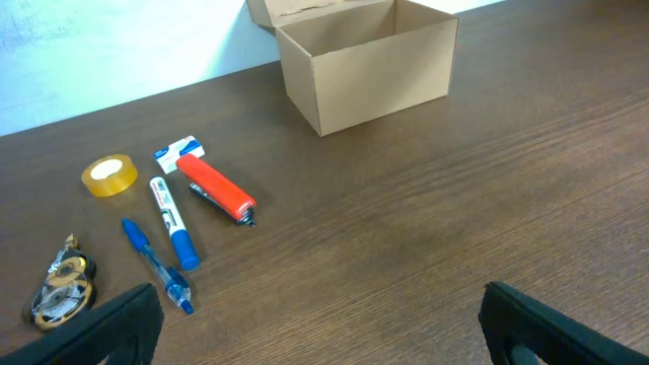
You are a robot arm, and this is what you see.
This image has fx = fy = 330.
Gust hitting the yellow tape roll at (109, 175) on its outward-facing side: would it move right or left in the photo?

right

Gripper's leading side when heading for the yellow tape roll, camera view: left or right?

left

